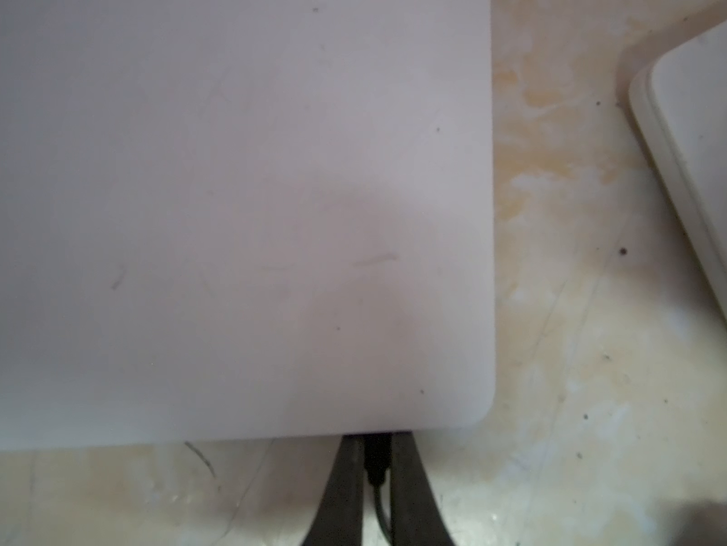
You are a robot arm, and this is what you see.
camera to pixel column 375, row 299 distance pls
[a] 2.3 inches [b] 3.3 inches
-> [b]
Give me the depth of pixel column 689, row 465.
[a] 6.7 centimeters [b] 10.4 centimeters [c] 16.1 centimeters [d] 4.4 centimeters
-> [b]
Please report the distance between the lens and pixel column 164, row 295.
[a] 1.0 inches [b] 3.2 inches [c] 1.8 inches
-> [b]
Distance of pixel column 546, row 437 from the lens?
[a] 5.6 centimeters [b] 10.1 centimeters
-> [b]
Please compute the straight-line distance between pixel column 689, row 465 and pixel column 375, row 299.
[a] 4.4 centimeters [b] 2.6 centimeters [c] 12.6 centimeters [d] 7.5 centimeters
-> [c]
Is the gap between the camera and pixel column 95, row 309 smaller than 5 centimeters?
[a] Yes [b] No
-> [b]
